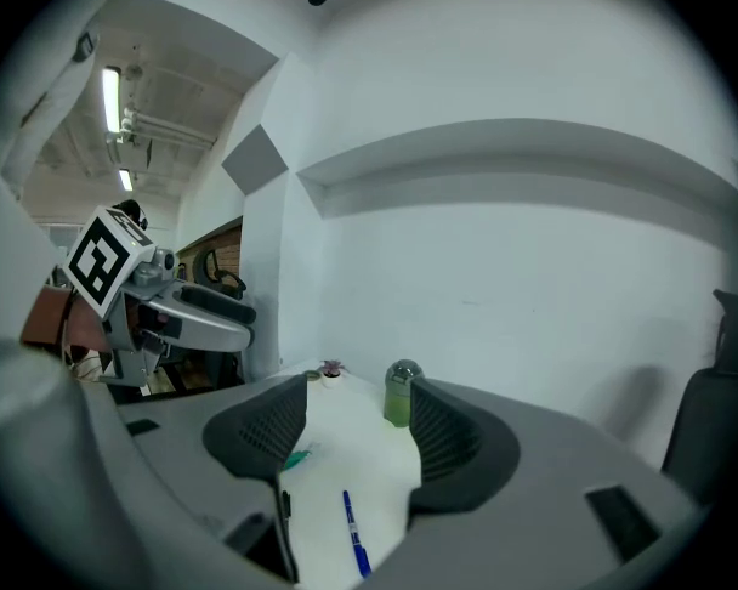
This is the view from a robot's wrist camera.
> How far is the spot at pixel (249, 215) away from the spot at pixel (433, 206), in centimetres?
roughly 79.9 centimetres
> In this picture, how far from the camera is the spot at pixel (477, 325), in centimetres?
It's about 46.9 centimetres away.
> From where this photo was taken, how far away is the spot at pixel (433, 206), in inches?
19.8 inches from the camera.
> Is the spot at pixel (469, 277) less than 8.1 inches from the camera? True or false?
false
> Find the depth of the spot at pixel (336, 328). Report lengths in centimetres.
72.2 centimetres.
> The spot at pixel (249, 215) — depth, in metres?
Depth: 0.725 metres.
